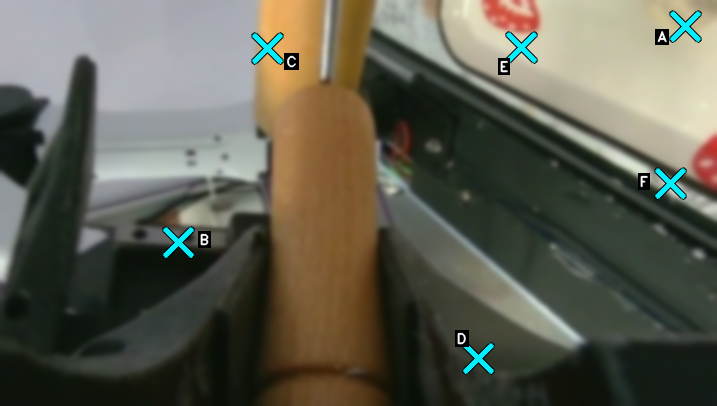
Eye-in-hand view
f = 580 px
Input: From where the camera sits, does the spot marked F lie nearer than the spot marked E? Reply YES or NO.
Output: YES
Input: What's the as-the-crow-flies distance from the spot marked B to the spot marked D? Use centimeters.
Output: approximately 20.2 cm
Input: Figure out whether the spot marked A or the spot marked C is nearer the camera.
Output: the spot marked C
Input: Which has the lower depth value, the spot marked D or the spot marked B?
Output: the spot marked D
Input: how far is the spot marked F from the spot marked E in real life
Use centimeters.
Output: approximately 14.1 cm
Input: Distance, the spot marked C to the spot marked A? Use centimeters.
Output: approximately 23.1 cm
